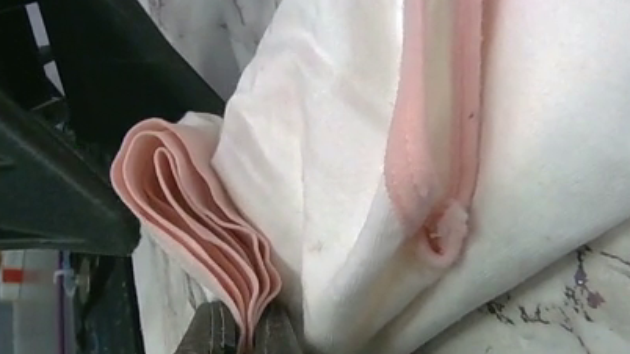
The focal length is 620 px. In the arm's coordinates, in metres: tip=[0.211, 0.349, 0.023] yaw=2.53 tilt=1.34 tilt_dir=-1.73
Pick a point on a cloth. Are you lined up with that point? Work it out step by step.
Cloth: at (538, 30)
Spot straight below the gripper: (310, 319)
Error right in the image ≈ 0.085 m
Error up in the image ≈ 0.034 m
Image right, in the arm's axes = (cos(yaw), sin(yaw)) = (cos(2.53), sin(2.53)) = (-0.819, 0.574)
Image up, in the arm's axes = (-sin(yaw), cos(yaw)) = (-0.574, -0.819)
Move = error right * image right + error up * image up = 0.085 * (-0.819, 0.574) + 0.034 * (-0.574, -0.819) = (-0.089, 0.021) m
New position = tip + move = (0.211, 0.349) + (-0.089, 0.021) = (0.122, 0.370) m
Distance to move = sqrt((-0.089)^2 + 0.021^2) = 0.091 m
Lined up (within 0.02 m)? 0.091 >= 0.02, so no
